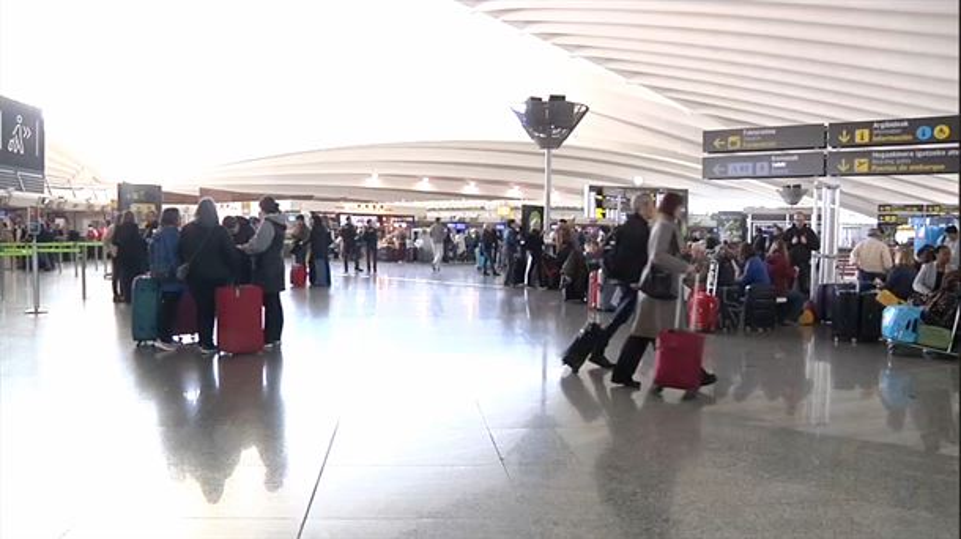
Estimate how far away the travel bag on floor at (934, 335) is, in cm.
917.2
